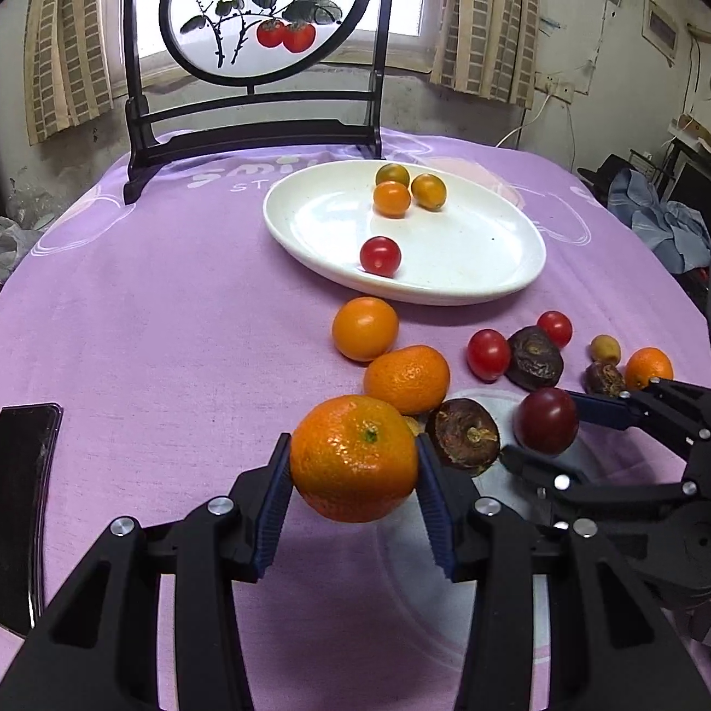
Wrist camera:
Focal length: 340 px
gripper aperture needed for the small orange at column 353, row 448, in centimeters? 4.2cm.
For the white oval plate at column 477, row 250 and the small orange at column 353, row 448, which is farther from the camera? The white oval plate.
